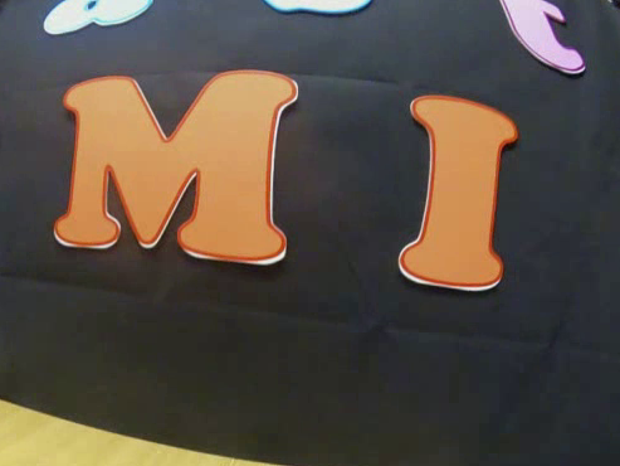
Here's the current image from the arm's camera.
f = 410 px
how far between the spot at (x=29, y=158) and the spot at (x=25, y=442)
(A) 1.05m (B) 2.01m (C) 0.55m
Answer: C
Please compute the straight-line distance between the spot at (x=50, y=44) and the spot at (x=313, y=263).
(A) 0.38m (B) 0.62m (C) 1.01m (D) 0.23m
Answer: B
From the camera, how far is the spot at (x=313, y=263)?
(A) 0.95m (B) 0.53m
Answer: B
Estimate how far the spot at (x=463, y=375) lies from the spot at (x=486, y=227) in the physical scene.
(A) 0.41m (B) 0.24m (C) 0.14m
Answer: B
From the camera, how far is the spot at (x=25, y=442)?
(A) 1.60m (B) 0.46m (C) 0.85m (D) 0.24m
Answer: B
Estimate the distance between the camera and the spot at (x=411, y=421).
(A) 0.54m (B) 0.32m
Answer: A
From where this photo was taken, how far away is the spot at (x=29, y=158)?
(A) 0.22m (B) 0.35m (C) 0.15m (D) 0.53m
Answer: D
